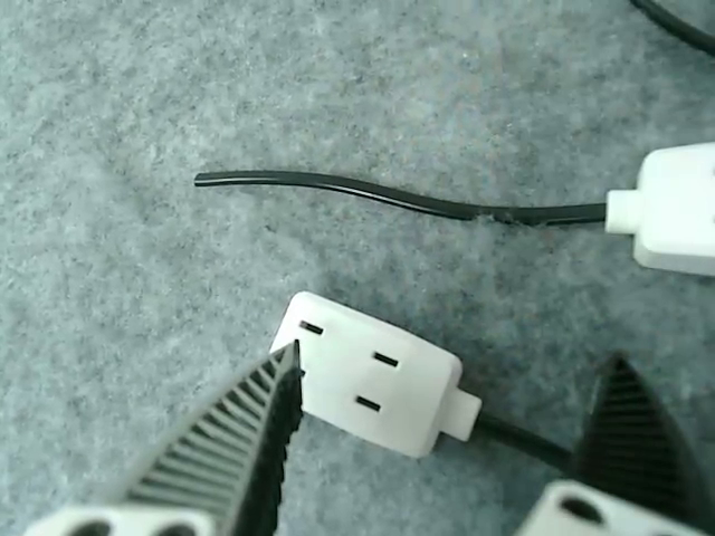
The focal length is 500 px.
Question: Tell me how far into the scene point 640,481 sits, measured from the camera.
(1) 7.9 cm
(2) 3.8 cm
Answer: (1) 7.9 cm

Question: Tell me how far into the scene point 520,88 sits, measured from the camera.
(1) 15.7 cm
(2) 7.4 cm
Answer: (1) 15.7 cm

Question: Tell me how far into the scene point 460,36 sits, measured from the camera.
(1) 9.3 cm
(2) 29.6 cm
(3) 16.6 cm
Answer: (3) 16.6 cm

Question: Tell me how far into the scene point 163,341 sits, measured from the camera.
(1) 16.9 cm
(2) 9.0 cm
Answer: (1) 16.9 cm

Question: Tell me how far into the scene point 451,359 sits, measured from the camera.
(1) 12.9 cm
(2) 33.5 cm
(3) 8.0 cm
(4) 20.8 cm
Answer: (1) 12.9 cm

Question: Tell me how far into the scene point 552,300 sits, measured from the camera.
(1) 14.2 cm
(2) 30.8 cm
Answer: (1) 14.2 cm

